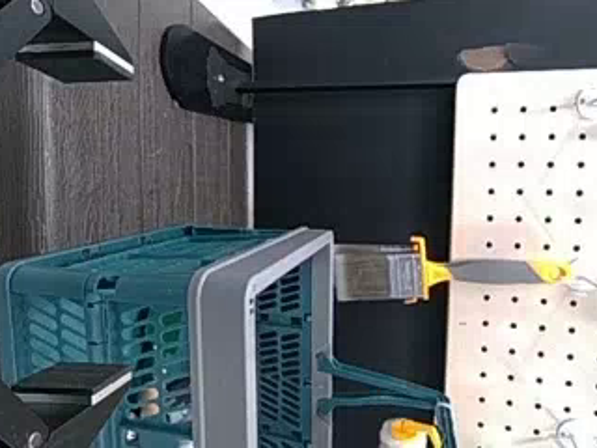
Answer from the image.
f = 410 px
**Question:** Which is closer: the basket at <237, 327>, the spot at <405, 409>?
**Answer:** basket at <237, 327>

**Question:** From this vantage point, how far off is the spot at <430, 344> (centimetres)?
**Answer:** 48.3

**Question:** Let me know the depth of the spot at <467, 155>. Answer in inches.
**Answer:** 17.1

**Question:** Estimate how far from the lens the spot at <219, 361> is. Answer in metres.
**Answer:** 0.199

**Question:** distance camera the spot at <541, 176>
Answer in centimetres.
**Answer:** 41.2

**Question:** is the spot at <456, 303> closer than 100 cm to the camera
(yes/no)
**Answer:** Yes

